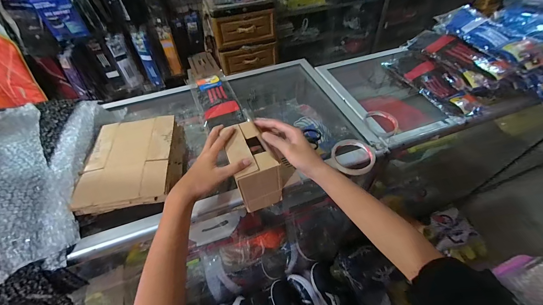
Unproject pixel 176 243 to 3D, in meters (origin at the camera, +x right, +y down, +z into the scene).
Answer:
(-0.137, 0.131, 0.334)

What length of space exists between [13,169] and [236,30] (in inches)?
55.12

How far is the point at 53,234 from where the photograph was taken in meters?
0.382

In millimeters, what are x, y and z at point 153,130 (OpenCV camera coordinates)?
(-252, -48, 496)

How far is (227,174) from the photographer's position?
0.381 m

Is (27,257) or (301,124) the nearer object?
(27,257)

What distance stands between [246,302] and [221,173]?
0.874m

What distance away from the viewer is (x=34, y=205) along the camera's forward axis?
38.9 cm

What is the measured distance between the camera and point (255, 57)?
5.507 feet

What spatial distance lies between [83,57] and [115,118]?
1356 millimetres

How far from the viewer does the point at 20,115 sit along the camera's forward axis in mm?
496

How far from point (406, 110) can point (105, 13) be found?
6.276 ft

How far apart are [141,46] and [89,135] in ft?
4.557

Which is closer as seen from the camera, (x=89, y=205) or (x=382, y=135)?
(x=89, y=205)

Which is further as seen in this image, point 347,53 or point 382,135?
point 347,53

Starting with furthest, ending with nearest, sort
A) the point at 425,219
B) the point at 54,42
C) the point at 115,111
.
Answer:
the point at 54,42, the point at 425,219, the point at 115,111

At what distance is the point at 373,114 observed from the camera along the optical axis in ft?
1.992

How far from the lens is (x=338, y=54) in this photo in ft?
6.842

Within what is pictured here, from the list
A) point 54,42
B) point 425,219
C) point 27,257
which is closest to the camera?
point 27,257

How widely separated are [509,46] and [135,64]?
2.100m

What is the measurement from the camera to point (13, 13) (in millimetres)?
1287

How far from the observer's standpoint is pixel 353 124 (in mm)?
569

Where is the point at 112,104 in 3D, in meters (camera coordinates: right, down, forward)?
(-0.437, -0.132, 0.637)
